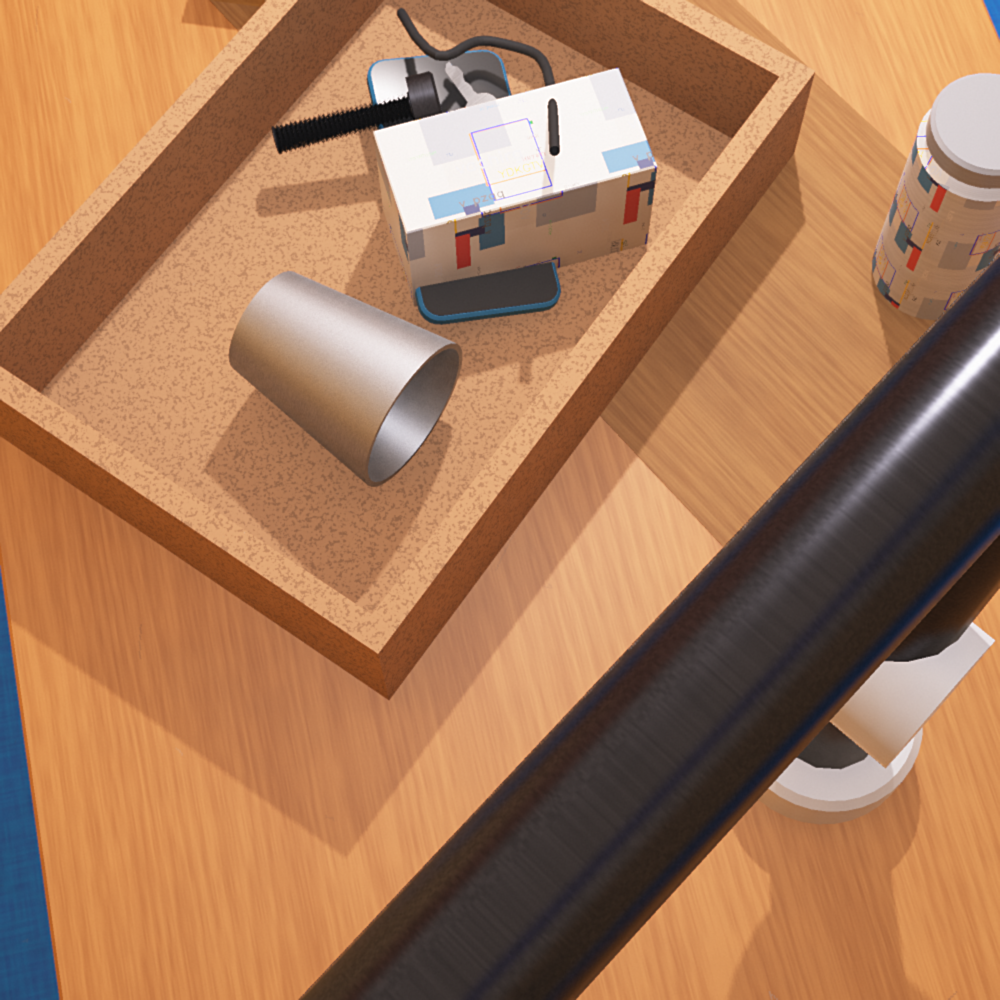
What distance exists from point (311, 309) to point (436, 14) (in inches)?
9.76

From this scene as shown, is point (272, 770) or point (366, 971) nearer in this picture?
point (366, 971)

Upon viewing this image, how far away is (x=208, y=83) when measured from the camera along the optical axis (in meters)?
0.917

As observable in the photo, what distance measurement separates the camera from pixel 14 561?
2.946 ft

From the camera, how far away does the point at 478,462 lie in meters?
0.913

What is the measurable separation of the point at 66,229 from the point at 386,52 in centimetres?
23.0

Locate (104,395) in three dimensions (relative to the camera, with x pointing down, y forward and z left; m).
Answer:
(-0.054, 0.929, 0.206)

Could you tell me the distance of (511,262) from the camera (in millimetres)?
934

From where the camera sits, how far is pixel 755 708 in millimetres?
453

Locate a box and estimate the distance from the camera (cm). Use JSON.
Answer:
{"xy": [512, 185], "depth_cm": 88.7}

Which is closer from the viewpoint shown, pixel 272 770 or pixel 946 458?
pixel 946 458

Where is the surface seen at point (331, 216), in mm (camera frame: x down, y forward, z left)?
(-154, 969, 92)

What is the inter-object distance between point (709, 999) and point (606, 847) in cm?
40.0

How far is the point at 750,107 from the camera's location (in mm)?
952

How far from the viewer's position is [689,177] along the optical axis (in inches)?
38.46

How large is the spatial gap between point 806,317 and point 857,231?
0.200ft

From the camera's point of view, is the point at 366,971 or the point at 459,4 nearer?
the point at 366,971

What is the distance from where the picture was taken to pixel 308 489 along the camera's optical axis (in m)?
0.908

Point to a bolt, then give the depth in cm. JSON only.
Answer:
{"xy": [382, 113], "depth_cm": 94.3}
